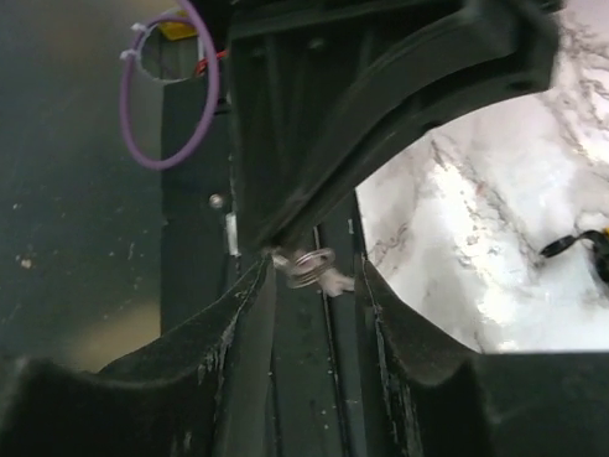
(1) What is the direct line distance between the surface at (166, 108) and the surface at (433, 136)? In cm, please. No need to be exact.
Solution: 24 cm
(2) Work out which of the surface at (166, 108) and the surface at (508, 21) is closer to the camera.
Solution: The surface at (508, 21)
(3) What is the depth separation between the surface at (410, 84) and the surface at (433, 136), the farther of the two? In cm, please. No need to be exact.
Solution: 24 cm
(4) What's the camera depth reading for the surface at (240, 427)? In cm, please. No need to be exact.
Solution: 9 cm
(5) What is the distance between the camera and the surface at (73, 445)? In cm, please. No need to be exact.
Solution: 4 cm
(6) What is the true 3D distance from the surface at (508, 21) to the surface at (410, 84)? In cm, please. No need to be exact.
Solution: 3 cm
